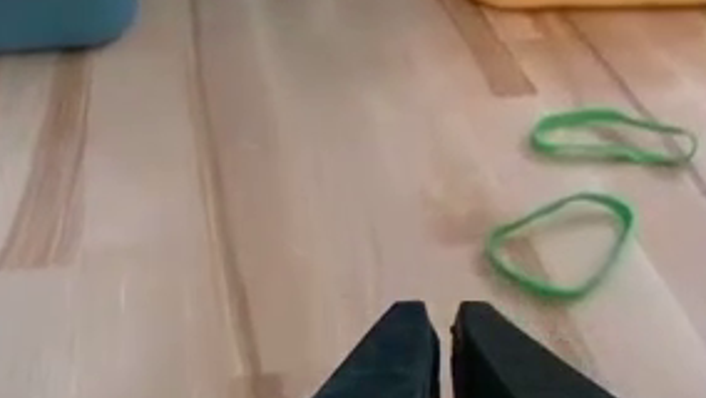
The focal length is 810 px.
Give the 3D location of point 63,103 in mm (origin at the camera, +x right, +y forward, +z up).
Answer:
(-137, 388, 45)

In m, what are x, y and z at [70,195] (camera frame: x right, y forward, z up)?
(-0.117, 0.339, 0.001)

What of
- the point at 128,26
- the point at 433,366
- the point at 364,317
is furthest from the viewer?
the point at 128,26

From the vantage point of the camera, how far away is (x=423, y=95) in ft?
1.32

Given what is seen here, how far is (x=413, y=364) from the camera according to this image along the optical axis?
0.276 feet

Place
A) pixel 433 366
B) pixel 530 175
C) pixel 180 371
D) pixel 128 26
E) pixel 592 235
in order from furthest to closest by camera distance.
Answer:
pixel 128 26, pixel 530 175, pixel 592 235, pixel 180 371, pixel 433 366

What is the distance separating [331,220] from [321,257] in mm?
22

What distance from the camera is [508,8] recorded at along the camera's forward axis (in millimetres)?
471

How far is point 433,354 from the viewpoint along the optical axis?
90mm

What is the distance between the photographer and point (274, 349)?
282 mm

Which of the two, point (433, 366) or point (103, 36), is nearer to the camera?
point (433, 366)

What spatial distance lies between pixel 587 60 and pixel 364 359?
379 mm

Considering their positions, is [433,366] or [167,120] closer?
[433,366]

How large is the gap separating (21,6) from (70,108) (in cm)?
5.6

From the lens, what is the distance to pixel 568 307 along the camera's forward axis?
0.988 ft

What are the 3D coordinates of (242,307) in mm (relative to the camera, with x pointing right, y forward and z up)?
(-40, 296, -39)

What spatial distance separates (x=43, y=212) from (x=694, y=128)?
0.30 metres

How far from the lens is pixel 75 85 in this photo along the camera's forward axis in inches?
15.71

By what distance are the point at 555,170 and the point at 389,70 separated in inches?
4.20

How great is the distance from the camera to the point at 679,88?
1.363 feet

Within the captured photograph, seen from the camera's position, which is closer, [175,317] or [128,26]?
[175,317]

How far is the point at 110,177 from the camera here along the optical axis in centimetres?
34.8

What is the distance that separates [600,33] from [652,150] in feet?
0.35
